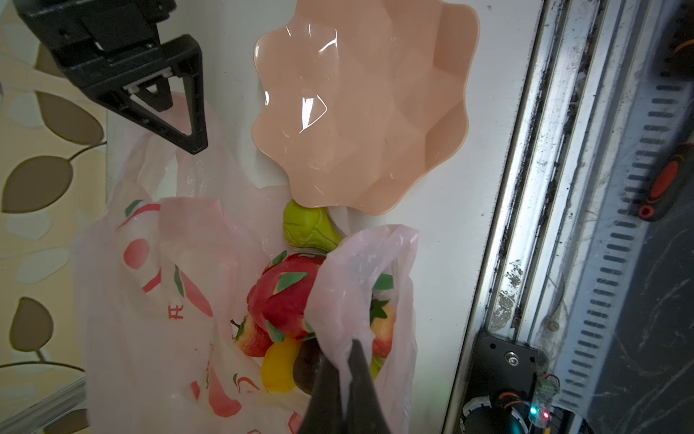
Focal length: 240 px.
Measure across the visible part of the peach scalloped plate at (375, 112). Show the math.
Physical size ≈ 22.9 cm
Edges: (265, 103), (466, 109)
Apparent size = √((466 - 265)² + (109 - 103)²) = 201 px
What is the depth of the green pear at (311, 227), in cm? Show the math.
Physical size ≈ 7.5 cm
Edges: (283, 221), (340, 234)
Apparent size = √((340 - 283)² + (234 - 221)²) = 58 px
Distance = focal length · physical size / apparent size = 240 · 7.5 / 58 = 31.0 cm
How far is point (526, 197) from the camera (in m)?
0.266
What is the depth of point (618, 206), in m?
0.239
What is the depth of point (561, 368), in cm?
26.1
